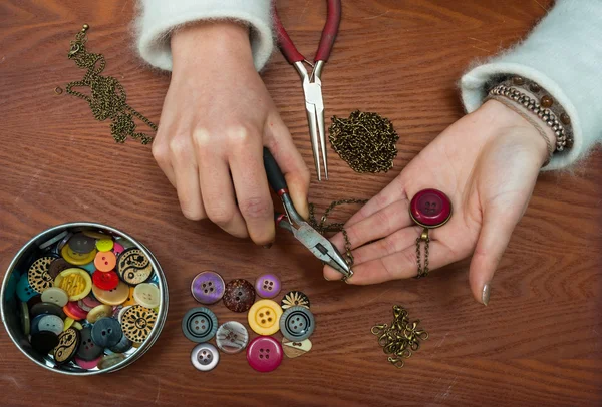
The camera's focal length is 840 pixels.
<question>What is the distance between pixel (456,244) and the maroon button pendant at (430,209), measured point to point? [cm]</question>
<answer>Just about 3 centimetres.</answer>
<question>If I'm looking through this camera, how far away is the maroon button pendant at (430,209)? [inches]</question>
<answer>Maybe 24 inches.</answer>
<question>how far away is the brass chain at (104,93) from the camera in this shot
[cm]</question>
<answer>It's roughly 66 centimetres from the lens.</answer>
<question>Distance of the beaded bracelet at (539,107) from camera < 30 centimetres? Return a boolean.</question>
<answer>false</answer>
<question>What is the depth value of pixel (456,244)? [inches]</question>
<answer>I'd say 24 inches.</answer>
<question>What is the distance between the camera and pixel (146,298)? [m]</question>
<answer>Looks like 0.60 metres.</answer>
